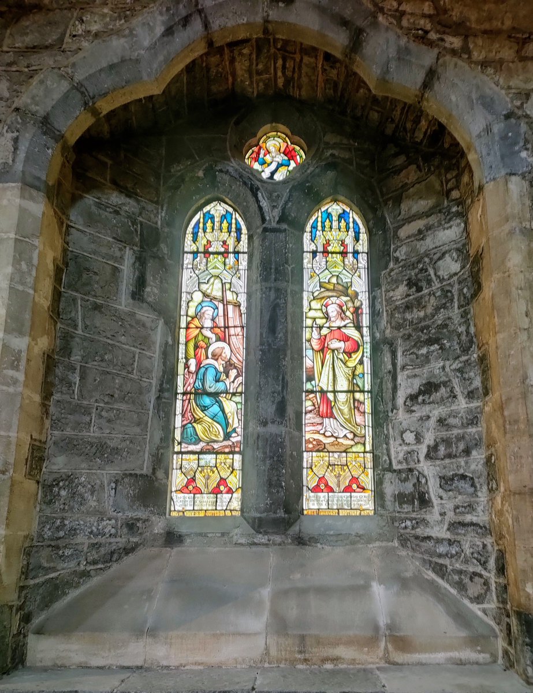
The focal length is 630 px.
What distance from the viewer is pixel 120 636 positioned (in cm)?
339

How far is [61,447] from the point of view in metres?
3.83

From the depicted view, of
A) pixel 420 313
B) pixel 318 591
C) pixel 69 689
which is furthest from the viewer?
pixel 420 313

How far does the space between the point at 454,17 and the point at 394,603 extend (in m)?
3.59

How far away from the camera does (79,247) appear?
423 cm

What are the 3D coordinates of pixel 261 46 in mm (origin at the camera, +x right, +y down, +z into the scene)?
(-37, -2151, 4488)

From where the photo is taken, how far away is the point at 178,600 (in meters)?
3.59

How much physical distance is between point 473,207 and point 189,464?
2544mm

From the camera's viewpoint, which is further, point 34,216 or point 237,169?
point 237,169

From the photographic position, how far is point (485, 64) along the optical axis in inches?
153

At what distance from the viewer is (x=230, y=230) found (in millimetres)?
4934

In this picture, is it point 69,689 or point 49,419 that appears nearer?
point 69,689

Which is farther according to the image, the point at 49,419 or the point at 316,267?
the point at 316,267

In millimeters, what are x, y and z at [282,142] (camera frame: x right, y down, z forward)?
(131, -1647, 5062)

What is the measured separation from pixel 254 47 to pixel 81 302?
7.19ft

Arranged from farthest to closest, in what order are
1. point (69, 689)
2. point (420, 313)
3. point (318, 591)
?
point (420, 313)
point (318, 591)
point (69, 689)

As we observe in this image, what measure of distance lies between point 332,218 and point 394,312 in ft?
3.25

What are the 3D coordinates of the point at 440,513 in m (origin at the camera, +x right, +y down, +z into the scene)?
(1.07, 1.02, 3.83)

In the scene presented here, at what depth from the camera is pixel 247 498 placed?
4.17m

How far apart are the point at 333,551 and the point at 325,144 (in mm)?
3068

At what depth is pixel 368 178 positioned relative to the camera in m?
4.89

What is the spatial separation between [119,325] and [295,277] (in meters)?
1.35

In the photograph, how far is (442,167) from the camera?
4457 mm
